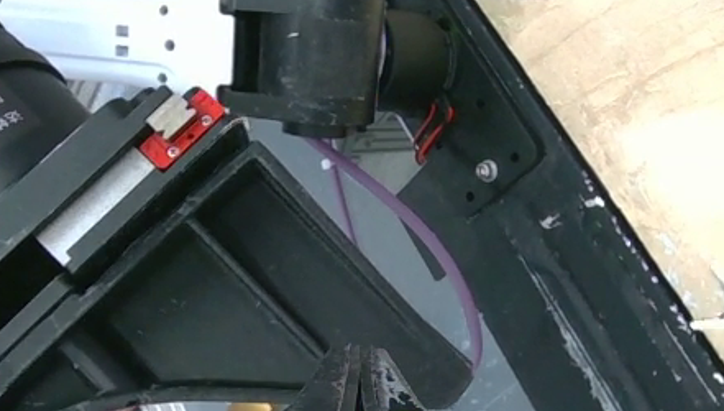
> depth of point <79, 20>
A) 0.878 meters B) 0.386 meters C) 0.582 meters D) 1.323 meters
B
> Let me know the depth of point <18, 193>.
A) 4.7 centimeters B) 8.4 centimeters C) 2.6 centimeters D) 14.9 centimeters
D
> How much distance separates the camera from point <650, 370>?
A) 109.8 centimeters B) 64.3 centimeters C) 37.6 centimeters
C
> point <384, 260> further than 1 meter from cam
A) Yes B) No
B
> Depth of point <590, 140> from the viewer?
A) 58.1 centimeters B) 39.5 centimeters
B
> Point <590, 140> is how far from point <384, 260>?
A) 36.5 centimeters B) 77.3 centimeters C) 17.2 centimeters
C
